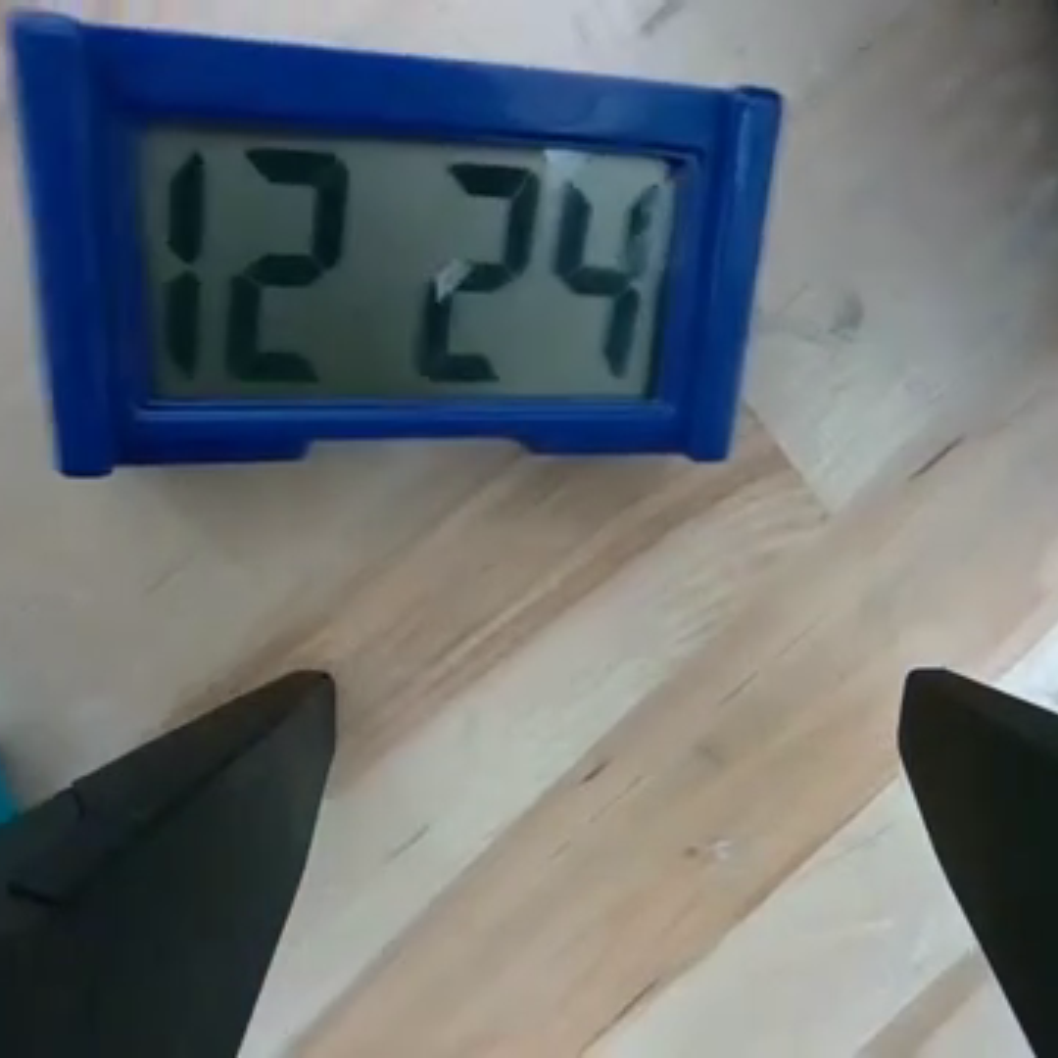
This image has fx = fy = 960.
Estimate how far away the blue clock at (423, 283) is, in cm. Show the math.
Physical size ≈ 6.1 cm
Edge pixels: (33, 241), (746, 318)
Size in pixels = √((746 − 33)² + (318 − 241)²) = 717 px
Depth = focal length × physical size / size in pixels = 960 × 6.1 / 717 = 8.2 cm
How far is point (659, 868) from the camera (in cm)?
13.4
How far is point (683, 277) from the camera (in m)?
0.09
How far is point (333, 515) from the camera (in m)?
0.10
